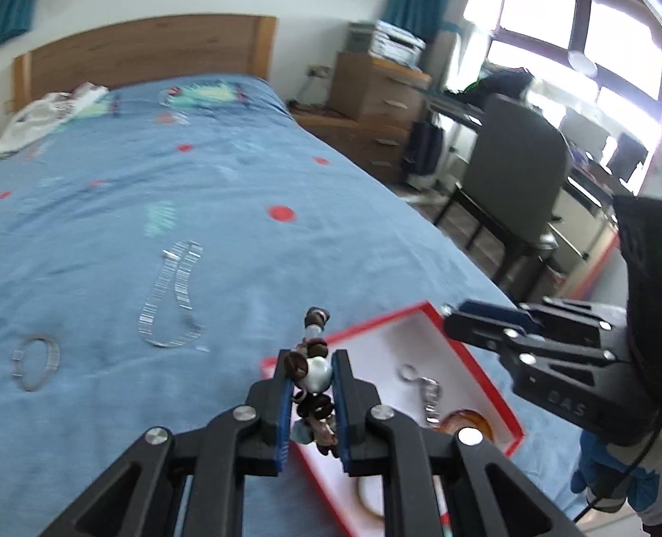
Tell me the distance from the camera to the surface at (394,236). Use centimetres.
48.6
Which sits further from the lens, the surface at (376,84) or the surface at (434,208)?
surface at (434,208)
How much farther than the surface at (557,327) is the surface at (198,160) from the camera, in centimetres?
43.4
